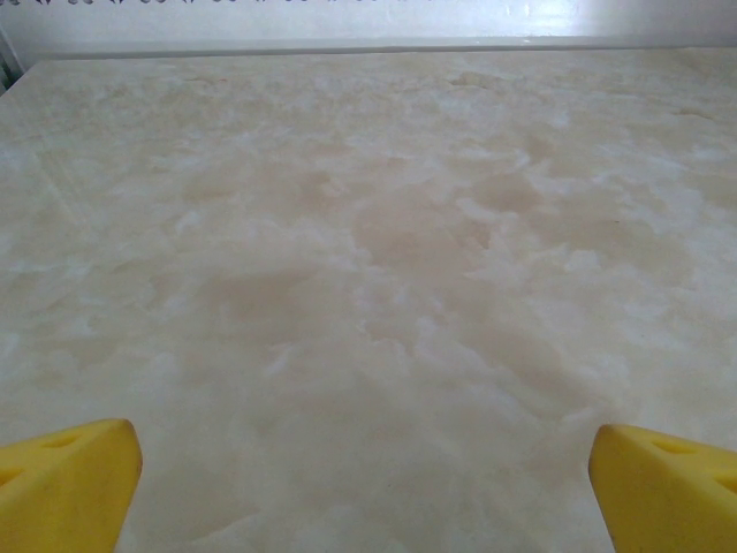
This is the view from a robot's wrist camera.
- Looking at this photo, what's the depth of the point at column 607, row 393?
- 175mm
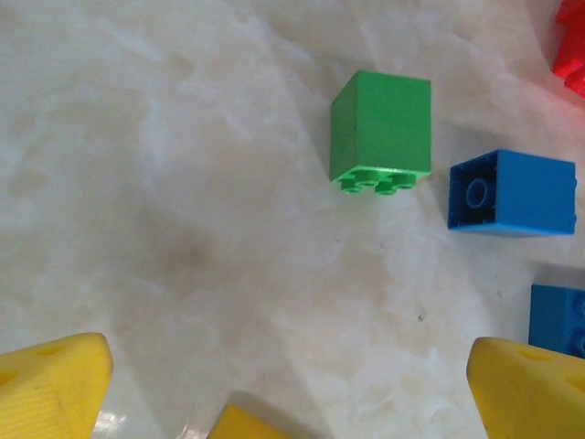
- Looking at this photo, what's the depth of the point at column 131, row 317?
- 143mm
